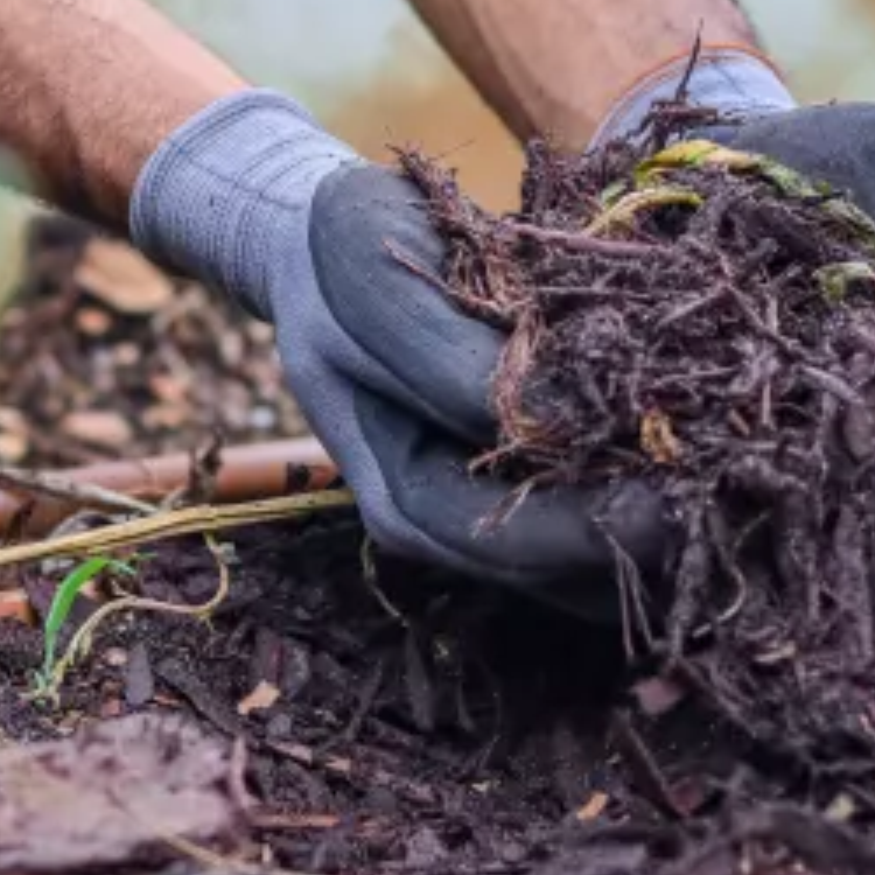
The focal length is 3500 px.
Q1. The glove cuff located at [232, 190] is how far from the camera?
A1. 1157 millimeters from the camera.

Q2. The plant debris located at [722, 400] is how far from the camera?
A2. 950 millimeters from the camera.

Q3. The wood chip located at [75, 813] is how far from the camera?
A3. 882 millimeters from the camera.

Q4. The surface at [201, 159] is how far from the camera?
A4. 1179 millimeters from the camera.

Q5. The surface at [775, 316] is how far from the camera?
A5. 974 millimeters from the camera.

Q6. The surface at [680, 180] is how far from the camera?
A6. 1036 millimeters from the camera.

